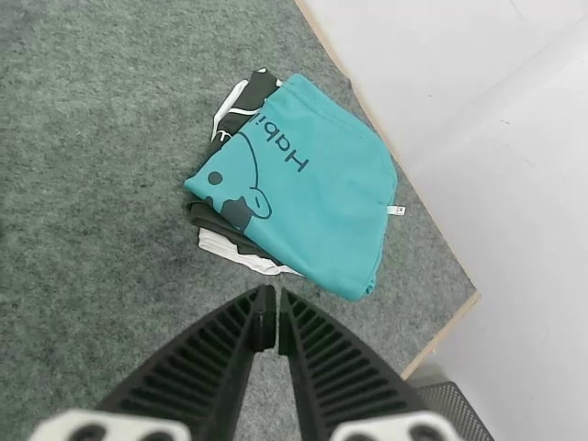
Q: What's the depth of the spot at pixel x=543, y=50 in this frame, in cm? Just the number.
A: 39.0
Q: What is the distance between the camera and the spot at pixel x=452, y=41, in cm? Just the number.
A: 43.7
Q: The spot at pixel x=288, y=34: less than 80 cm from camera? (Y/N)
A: Y
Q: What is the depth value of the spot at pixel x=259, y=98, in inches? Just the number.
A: 13.7
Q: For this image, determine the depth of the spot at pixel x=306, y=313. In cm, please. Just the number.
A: 11.8
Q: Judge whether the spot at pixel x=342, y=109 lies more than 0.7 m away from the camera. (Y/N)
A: N
